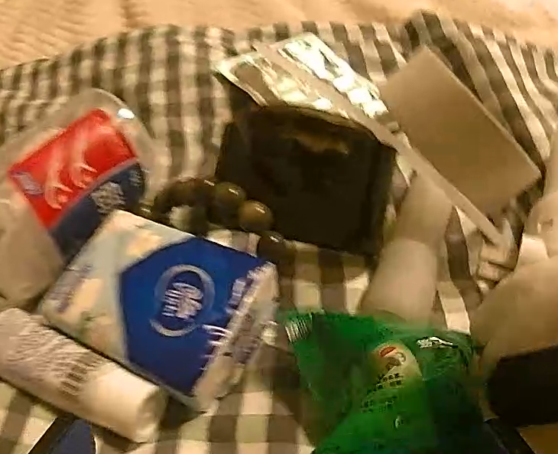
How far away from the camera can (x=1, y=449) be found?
11.9 cm

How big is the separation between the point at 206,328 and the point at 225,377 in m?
0.016

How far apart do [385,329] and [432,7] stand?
0.315 metres

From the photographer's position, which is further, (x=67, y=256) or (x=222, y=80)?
(x=222, y=80)

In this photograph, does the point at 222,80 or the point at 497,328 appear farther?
the point at 222,80

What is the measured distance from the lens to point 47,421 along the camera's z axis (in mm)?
128

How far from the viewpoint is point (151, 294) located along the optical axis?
143mm

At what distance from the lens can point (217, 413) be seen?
0.427 feet

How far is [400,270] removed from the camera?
0.161 m

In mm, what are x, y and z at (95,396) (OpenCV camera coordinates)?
(-56, 50, 128)

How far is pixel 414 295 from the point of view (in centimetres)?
15.4

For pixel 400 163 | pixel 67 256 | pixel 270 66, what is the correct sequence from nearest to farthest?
pixel 67 256
pixel 400 163
pixel 270 66

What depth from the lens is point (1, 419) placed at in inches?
4.99

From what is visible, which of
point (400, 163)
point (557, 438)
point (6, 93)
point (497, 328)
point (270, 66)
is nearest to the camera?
point (557, 438)

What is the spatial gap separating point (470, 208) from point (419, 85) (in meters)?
0.050

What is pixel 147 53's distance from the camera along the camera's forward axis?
27.0cm

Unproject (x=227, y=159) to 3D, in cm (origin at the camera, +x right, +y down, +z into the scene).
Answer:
(-2.0, -2.6, 17.9)

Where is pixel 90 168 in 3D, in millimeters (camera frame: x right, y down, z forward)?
(-72, -24, 170)

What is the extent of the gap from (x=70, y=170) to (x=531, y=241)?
17.4 cm

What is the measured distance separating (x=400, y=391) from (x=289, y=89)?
0.165m

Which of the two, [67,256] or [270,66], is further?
[270,66]

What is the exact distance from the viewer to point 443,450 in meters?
0.100
